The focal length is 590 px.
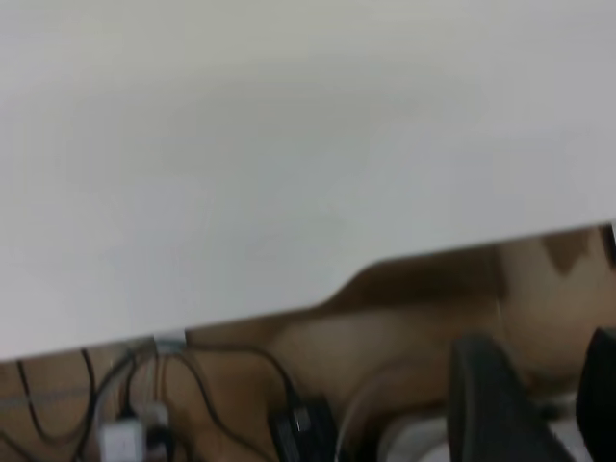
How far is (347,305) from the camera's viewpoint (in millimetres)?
947

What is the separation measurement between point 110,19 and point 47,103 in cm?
8.1

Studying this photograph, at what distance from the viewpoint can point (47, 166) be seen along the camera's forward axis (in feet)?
1.457

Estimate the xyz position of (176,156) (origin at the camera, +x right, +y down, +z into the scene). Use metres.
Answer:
(-0.105, -0.062, 0.448)

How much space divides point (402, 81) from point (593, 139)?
0.503 ft

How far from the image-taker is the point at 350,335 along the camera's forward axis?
949 mm

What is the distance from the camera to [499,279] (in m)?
0.980

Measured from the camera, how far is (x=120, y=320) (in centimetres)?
43.2

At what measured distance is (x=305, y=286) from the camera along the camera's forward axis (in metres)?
0.439

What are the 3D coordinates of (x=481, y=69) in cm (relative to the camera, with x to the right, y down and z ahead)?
(13.0, -13.1, 46.3)

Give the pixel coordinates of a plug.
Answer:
(299,423)

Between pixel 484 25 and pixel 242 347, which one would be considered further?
pixel 242 347

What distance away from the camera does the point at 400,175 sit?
45.1 cm

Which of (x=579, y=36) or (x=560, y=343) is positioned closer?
(x=579, y=36)

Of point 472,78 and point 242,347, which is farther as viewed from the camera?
point 242,347

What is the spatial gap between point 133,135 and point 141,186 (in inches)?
1.57

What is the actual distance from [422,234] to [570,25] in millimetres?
205

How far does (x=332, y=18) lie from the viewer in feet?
1.522
